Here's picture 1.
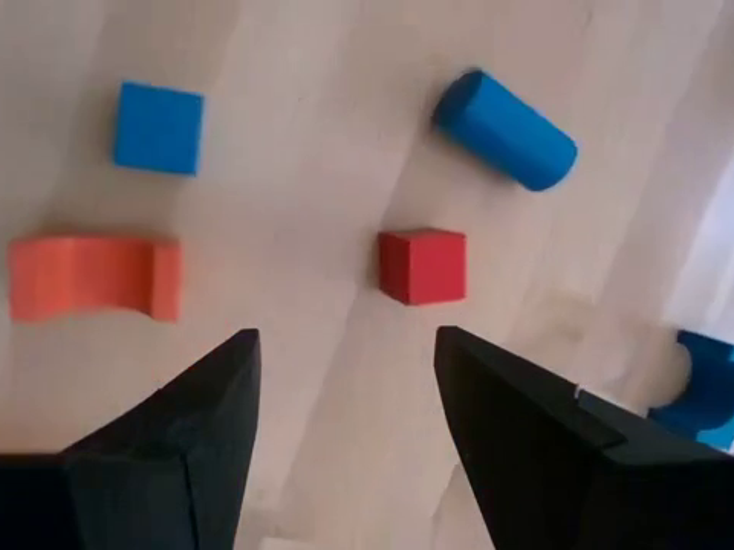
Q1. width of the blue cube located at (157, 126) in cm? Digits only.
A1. 3.1

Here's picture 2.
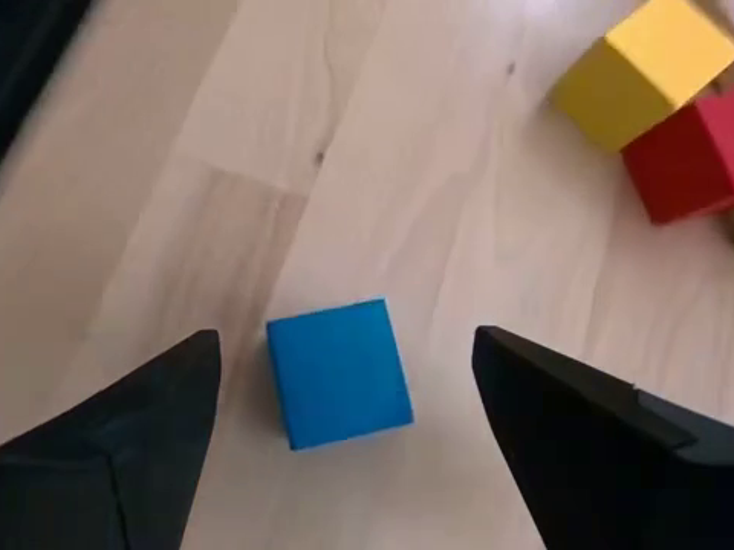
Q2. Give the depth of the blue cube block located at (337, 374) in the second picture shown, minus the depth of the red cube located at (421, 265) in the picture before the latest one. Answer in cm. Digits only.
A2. -10.5

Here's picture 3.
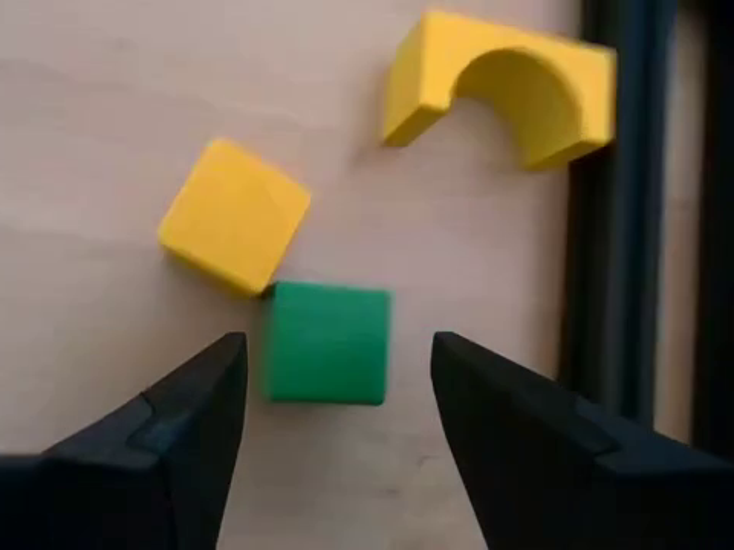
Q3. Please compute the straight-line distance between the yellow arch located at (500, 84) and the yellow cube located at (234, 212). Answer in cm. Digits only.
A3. 10.3

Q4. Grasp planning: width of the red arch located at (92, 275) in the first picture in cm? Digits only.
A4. 3.1

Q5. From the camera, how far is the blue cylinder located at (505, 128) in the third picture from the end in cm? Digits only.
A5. 21.7

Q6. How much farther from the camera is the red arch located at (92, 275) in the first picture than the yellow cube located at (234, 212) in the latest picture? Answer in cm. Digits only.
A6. 6.8

